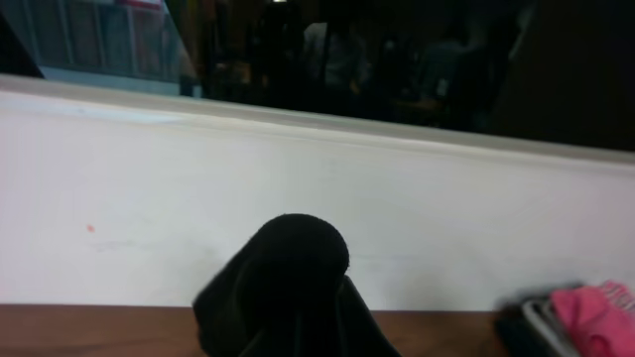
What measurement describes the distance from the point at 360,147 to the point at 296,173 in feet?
0.345

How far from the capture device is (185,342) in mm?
530

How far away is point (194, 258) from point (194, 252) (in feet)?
0.044

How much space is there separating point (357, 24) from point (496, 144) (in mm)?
303

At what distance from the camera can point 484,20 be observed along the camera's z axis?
488 mm

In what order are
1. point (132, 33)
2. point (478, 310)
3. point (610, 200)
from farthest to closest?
1. point (478, 310)
2. point (610, 200)
3. point (132, 33)

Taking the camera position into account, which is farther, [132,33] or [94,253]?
[94,253]

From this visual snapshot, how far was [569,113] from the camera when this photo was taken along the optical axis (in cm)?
57.9

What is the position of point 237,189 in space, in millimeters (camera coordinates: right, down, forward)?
(-126, 16, 494)

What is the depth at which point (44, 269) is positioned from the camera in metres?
0.518

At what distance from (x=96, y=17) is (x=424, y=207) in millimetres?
552

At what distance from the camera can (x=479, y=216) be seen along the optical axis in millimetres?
576

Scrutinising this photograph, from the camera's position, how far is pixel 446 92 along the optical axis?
0.534m

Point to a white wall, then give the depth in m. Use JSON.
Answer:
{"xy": [299, 149], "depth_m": 0.477}

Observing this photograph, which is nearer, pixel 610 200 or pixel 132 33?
pixel 132 33

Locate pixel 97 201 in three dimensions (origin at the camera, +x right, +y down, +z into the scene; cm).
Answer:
(-33.0, 3.4, 47.4)

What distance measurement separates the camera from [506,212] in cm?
58.0

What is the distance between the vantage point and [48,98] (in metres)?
0.409
